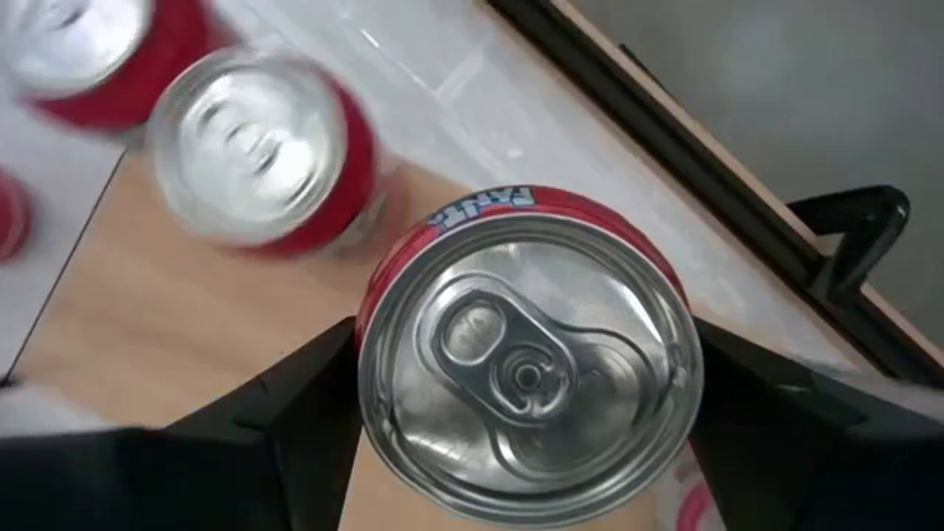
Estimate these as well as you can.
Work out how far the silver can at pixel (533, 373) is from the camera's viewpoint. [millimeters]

About 80 mm.

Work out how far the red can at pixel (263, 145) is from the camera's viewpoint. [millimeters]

About 137 mm.

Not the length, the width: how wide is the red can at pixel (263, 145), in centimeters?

About 6.2 cm.

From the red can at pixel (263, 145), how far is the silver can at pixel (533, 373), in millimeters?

About 104 mm.

